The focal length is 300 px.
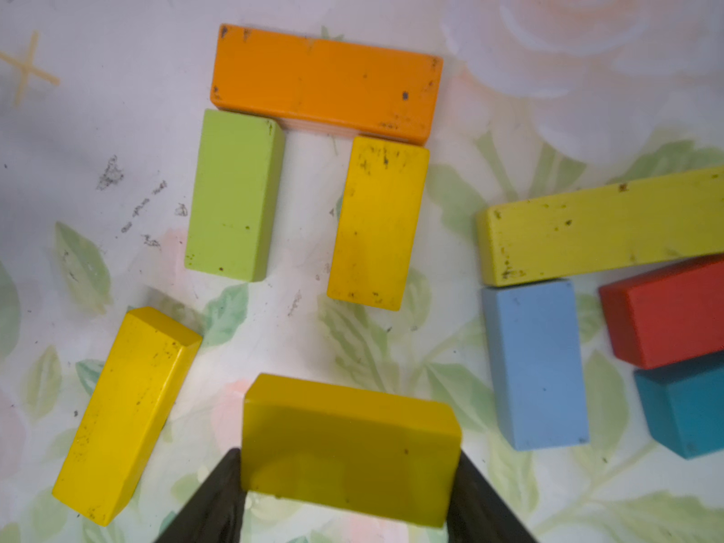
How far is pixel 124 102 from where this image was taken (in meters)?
0.131

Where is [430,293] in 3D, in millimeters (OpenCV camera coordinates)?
(29, 9, 134)

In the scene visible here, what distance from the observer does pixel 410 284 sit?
0.440 ft

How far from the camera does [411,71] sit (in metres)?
0.116

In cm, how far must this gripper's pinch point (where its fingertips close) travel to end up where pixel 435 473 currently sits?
2.8

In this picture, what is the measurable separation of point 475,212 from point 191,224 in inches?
4.60

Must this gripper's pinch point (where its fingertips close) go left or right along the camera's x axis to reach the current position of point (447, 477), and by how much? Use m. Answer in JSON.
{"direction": "right", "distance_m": 0.028}

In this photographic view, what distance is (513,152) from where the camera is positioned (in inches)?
5.15

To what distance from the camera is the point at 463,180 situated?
13.2cm

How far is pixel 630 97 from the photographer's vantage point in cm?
12.9

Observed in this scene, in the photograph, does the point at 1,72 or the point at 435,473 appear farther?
the point at 1,72

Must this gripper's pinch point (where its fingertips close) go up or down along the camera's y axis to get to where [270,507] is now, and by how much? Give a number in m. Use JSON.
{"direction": "down", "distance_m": 0.053}

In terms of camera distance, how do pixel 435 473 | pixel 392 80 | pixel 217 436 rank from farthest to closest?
1. pixel 217 436
2. pixel 392 80
3. pixel 435 473

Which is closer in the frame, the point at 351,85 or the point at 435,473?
the point at 435,473

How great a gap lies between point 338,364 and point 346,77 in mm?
110

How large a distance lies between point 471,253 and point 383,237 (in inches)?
1.61

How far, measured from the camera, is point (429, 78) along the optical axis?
0.116m

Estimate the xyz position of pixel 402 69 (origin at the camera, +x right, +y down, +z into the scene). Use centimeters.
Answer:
(1.4, -7.0, 11.6)

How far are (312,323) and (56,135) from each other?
143 millimetres

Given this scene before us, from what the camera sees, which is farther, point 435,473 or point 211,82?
point 211,82

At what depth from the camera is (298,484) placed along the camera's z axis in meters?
0.085

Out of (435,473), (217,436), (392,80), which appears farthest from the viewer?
(217,436)

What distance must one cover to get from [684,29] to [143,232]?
0.767ft

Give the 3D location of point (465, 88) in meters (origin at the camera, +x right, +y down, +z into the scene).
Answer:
(0.042, -0.070, 0.130)

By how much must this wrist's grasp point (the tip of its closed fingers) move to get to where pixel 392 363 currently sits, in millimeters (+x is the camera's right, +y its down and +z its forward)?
(19, -15, 43)

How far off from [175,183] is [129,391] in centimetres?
8.7

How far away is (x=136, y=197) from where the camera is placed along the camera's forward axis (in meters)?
0.133
